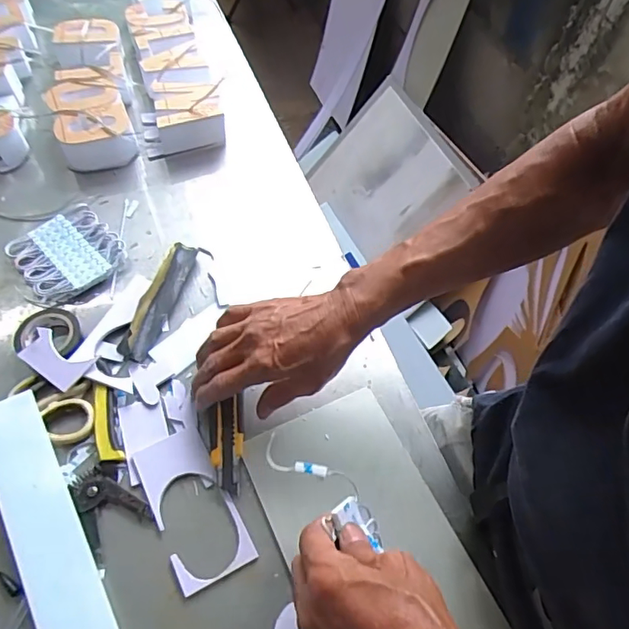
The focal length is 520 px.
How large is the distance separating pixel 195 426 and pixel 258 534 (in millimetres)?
111

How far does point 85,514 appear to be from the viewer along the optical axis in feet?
1.406

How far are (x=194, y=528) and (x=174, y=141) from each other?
0.452m

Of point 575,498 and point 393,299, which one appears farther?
point 393,299

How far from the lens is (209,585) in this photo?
41.0 centimetres

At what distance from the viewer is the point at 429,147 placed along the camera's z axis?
136.7cm

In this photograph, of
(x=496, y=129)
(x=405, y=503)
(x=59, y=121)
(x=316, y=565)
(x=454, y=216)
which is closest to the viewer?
(x=316, y=565)

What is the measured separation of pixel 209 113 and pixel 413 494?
0.494 m

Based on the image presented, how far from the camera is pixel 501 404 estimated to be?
45.2 centimetres

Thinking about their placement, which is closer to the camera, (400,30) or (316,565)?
(316,565)

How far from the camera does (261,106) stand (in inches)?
26.54

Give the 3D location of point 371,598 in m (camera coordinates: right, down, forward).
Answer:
(0.031, 0.156, 0.284)

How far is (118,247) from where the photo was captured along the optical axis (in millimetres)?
564

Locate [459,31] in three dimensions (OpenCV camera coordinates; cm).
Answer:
(35.8, -69.8, 127.3)

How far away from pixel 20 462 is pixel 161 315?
0.177 metres

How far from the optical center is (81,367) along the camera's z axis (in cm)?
48.3

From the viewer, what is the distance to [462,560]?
426 millimetres

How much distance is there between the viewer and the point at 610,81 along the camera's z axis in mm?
969

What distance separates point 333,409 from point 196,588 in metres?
0.188

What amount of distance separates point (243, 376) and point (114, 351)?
0.165m

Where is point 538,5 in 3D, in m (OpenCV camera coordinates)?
(0.463, -0.640, 1.070)

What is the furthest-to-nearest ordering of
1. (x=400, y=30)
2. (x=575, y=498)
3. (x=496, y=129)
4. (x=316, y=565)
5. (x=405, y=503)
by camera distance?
(x=400, y=30) → (x=496, y=129) → (x=405, y=503) → (x=316, y=565) → (x=575, y=498)

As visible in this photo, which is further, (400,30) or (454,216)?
(400,30)
